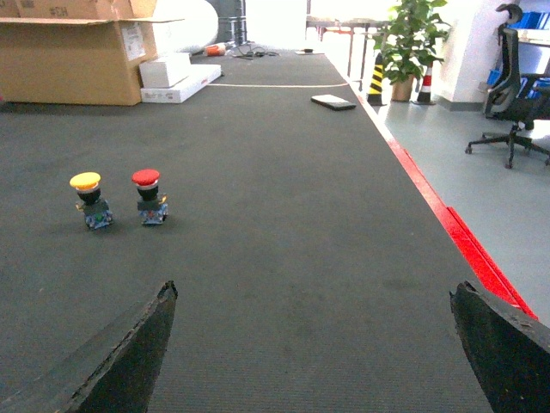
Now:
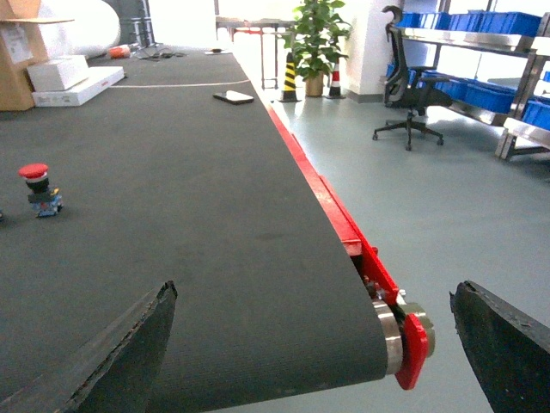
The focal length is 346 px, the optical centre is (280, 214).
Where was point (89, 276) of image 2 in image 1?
[197, 309]
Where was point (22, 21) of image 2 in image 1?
[140, 20]
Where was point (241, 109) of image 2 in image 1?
[342, 116]
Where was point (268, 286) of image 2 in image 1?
[408, 357]
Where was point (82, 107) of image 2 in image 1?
[183, 104]
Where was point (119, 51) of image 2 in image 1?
[216, 49]
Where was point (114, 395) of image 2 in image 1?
on the gripper
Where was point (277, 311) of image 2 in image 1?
[425, 400]
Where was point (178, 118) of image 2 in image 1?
[277, 122]
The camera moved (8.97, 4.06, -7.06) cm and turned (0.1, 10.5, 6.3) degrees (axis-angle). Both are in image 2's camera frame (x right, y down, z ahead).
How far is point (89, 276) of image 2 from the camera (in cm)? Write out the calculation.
Match in image 1: (197, 309)
Lens distortion: small
With the camera's turn undone = (197, 309) rotated by (-0.1, -10.5, -6.3) degrees = (138, 328)
Disparity in y = 328 - 276 = 52 px
Pixels from centre = 328 - 214 = 114 px
Depth = (focal length × move down - pixels from centre × move ahead) / disparity = (346 × 4.06 - 114 × (-7.06)) / 52 = (1404.76 - (-804.84)) / 52 = 2209.6 / 52 = 42.5 cm
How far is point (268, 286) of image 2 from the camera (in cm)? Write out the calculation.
Match in image 1: (408, 357)
Lens distortion: small
With the camera's turn undone = (408, 357) rotated by (-0.1, -10.5, -6.3) degrees = (354, 339)
Disparity in x = 354 - 268 = 86 px
Pixels from centre = 354 - 280 = 74 px
Depth = (focal length × move right - pixels from centre × move ahead) / disparity = (346 × 8.97 - 74 × (-7.06)) / 86 = (3103.62 - (-522.44)) / 86 = 3626.06 / 86 = 42.2 cm
